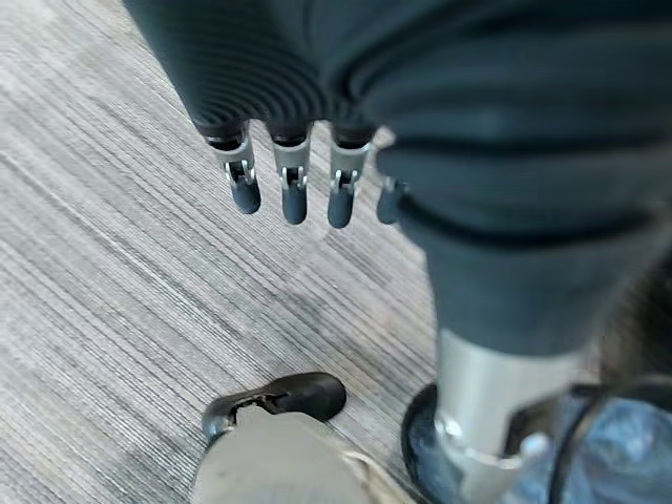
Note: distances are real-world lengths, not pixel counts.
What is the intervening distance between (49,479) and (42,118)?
452 millimetres

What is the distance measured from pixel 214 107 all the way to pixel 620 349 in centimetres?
64.6

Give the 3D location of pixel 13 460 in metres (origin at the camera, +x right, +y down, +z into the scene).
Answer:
(-0.373, 0.215, 0.363)

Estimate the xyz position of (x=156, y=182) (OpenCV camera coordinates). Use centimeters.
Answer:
(-25.1, -12.0, 44.5)

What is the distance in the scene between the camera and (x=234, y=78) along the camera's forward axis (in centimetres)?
8.2

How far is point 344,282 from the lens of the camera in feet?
1.514

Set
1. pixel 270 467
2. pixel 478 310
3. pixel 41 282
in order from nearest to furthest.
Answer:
pixel 478 310, pixel 270 467, pixel 41 282

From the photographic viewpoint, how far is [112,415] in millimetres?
389

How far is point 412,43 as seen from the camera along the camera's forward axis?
0.050 metres

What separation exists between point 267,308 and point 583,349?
40.4 centimetres

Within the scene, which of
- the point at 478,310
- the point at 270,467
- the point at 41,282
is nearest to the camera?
the point at 478,310

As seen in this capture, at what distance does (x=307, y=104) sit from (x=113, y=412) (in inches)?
17.82

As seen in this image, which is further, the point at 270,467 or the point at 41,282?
the point at 41,282

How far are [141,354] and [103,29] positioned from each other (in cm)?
46.2

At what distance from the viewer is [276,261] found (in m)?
0.452

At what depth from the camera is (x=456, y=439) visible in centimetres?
8.8

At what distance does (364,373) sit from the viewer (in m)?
0.442

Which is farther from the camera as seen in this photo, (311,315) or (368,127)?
(311,315)

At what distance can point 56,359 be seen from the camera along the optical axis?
39.0 cm

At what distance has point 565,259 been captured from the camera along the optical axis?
52mm

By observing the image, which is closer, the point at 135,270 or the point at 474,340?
the point at 474,340

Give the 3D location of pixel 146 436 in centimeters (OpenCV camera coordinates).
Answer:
(-23.3, 19.7, 39.1)

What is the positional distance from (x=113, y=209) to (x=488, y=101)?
1.654 ft
